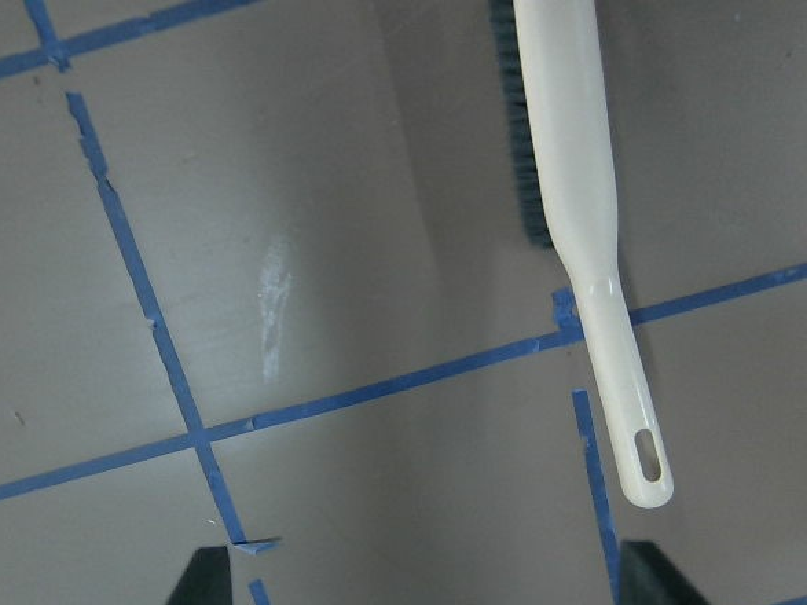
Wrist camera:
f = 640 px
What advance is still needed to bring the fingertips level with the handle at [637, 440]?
Something like 17.2 cm.
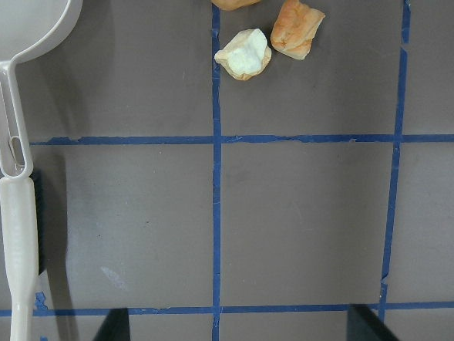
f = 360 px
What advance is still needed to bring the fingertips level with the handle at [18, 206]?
Something like 26.1 cm.
